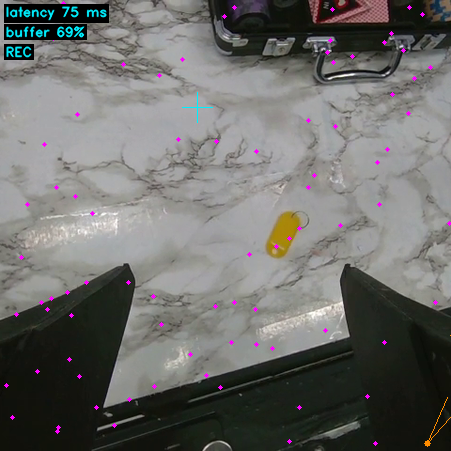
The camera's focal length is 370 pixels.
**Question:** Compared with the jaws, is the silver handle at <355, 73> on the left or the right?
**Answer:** right

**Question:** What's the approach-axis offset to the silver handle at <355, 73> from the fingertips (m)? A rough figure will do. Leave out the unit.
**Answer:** 0.30

